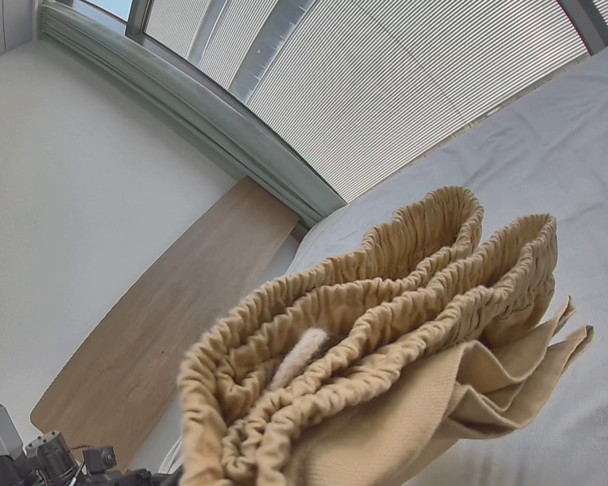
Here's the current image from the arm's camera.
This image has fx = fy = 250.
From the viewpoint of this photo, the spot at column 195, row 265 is 100.6 centimeters away.
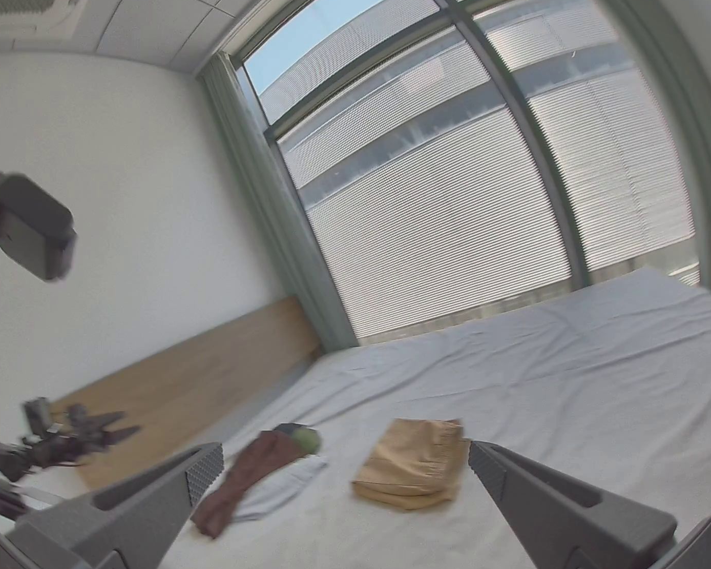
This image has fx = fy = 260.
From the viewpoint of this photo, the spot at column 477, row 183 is 132.4 centimeters away.
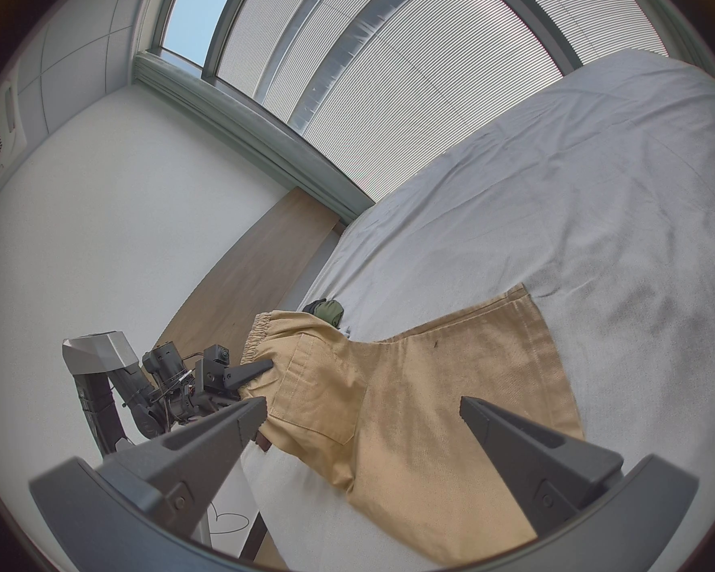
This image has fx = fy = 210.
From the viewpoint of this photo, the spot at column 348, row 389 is 28.6 centimeters away.
